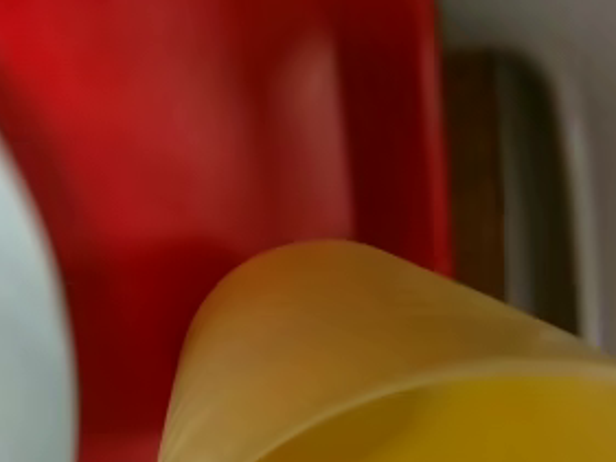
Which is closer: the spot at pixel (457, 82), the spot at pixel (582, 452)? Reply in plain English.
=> Out of the spot at pixel (457, 82) and the spot at pixel (582, 452), closest to the camera is the spot at pixel (582, 452).
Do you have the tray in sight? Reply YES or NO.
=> YES.
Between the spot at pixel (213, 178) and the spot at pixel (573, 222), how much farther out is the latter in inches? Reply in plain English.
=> The distance from the camera to the spot at pixel (573, 222) minus the distance to the spot at pixel (213, 178) comes out to 1 in.
